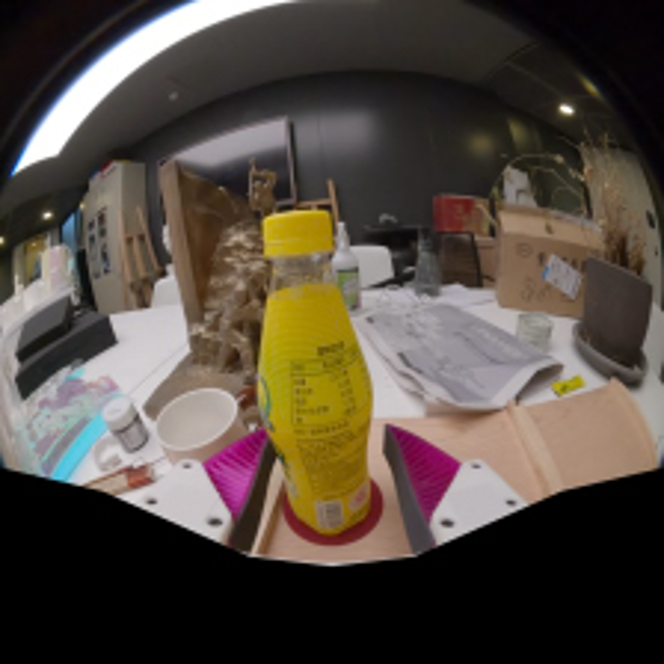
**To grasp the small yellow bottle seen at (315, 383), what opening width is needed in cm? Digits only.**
5.2

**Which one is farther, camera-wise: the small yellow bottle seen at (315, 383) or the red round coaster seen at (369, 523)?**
red round coaster

